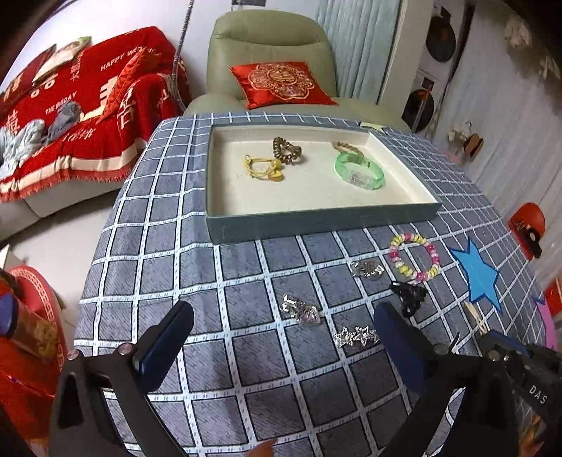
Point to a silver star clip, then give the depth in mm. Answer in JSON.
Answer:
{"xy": [357, 336], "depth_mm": 150}

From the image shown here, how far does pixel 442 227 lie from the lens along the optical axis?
253 mm

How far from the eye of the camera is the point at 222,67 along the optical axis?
83.6 centimetres

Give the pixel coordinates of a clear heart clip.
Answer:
(302, 311)

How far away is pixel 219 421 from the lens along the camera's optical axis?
102 millimetres

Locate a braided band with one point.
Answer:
(345, 147)

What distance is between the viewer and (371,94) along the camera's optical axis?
1.01 m

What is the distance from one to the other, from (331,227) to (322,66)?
1.31 meters

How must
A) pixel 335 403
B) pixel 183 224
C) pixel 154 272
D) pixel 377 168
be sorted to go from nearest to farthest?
pixel 335 403 → pixel 154 272 → pixel 183 224 → pixel 377 168

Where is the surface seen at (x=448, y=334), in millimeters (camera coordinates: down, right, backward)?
(92, 162, -153)

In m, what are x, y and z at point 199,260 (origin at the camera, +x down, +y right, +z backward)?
(0.017, -0.074, -0.180)

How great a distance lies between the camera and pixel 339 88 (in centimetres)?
113.4

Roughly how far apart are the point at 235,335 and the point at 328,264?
0.334 feet

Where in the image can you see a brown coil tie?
(286, 149)

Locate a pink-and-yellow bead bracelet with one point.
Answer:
[415,257]

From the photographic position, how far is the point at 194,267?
17.4 cm

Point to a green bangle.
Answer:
[358,170]

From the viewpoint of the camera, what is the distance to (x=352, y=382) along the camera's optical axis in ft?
0.42

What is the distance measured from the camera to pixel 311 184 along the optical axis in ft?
0.85

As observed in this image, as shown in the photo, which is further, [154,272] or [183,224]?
[183,224]

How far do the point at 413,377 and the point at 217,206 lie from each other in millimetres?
216

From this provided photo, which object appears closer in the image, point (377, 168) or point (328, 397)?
point (328, 397)

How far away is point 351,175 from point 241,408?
0.910 feet
